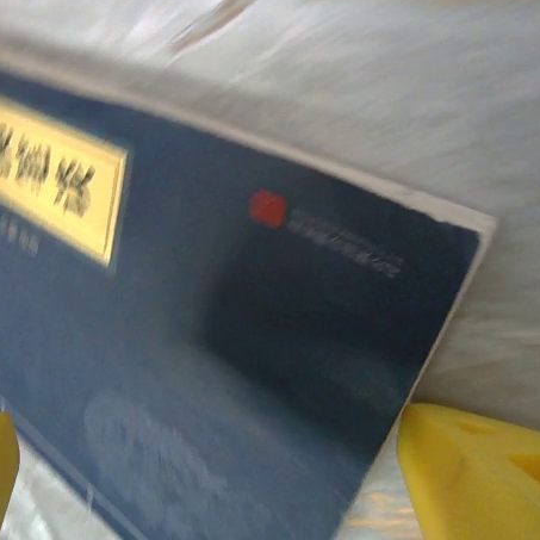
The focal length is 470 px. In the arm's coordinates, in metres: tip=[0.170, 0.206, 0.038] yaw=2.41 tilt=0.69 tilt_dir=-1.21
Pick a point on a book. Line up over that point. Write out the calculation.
Book: at (177, 326)
Where the gripper would land: (255, 395)
Offset right in the image ≈ -0.022 m
Offset up in the image ≈ 0.014 m
Image right, in the arm's axes = (cos(yaw), sin(yaw)) = (cos(2.41), sin(2.41)) = (-0.744, 0.668)
Image up, in the arm's axes = (-sin(yaw), cos(yaw)) = (-0.668, -0.744)
Move = offset right × image right + offset up × image up = -0.022 × (-0.744, 0.668) + 0.014 × (-0.668, -0.744) = (0.007, -0.025) m
New position = tip + move = (0.170, 0.206) + (0.007, -0.025) = (0.177, 0.181) m
Distance to move = √(0.007² + (-0.025)²) = 0.026 m
Lined up already (within 0.02 m)? 0.026 ≥ 0.02, so no
